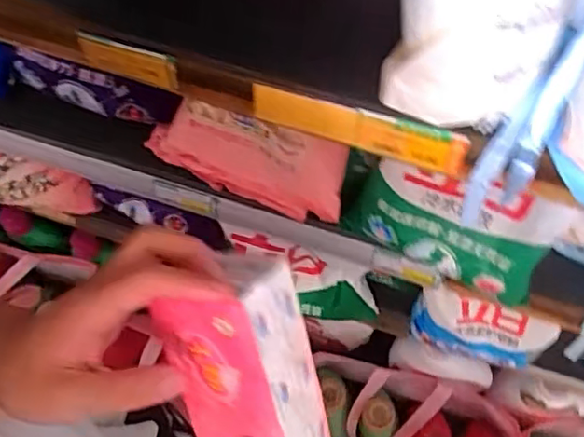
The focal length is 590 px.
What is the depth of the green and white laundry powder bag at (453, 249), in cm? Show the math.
Endpoints: (365, 177), (544, 258)
Real span ≈ 22.1 cm
Span in pixels = √((544 − 365)² + (258 − 177)²) = 196 px
Depth = focal length × real span ÷ span in pixels = 590 × 22.1 ÷ 196 = 66.5 cm
